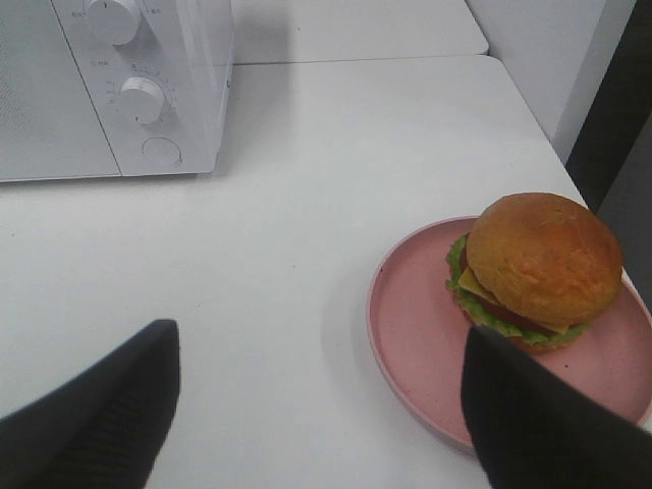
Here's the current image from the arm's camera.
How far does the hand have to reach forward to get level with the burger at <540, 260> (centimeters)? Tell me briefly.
It's 20.2 cm.

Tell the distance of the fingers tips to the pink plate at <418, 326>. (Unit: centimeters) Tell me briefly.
29.6 cm, roughly.

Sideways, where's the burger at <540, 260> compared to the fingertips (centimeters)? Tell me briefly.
Something like 14.5 cm right.

